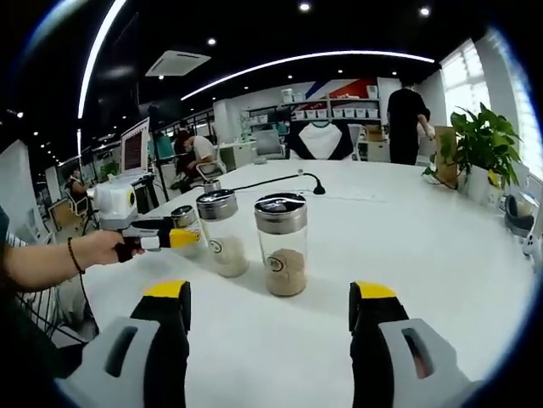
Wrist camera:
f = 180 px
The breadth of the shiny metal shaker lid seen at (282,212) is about 0.050 m.
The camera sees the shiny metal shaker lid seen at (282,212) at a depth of 0.162 m.
